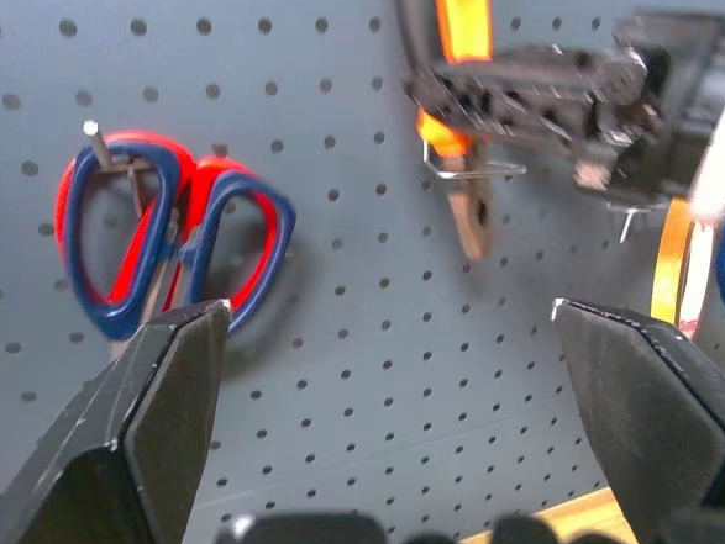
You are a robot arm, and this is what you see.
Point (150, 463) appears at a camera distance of 6.5 centimeters.
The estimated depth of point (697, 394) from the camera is 6.8 centimeters.
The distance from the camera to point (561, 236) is 31.2 centimeters.
